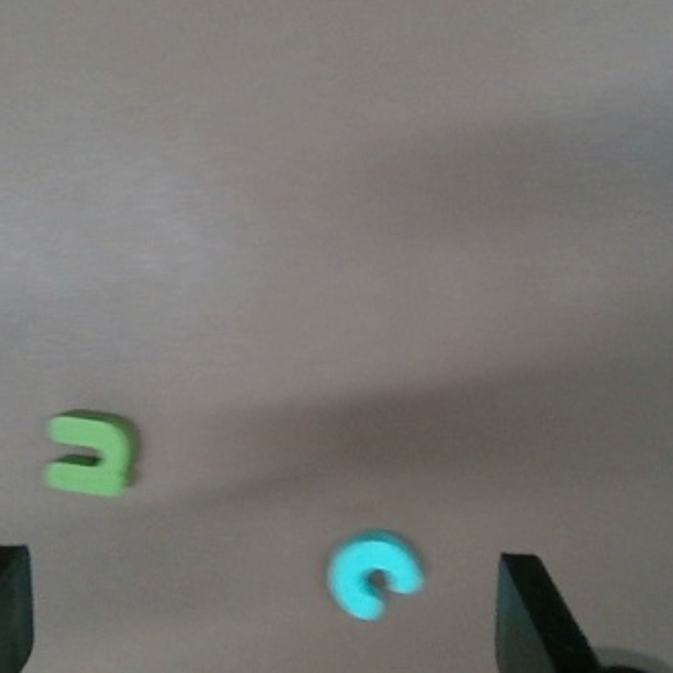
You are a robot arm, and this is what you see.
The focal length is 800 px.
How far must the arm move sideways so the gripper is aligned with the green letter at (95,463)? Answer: left 59 millimeters
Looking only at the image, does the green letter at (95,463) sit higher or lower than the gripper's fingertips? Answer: higher
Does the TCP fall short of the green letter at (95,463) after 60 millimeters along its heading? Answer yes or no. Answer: yes
